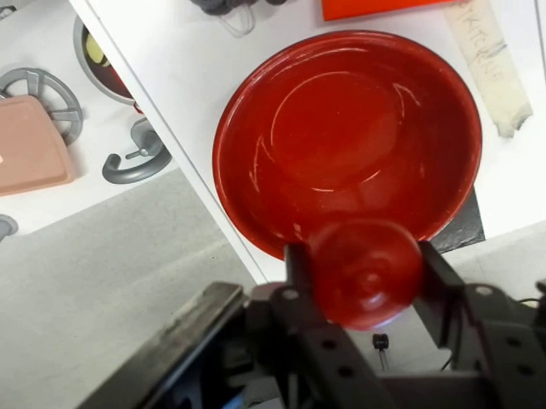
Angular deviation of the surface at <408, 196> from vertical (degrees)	35
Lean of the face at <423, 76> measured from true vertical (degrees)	28
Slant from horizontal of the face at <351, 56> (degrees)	60
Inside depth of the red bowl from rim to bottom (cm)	5.1
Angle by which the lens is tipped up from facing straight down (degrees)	31
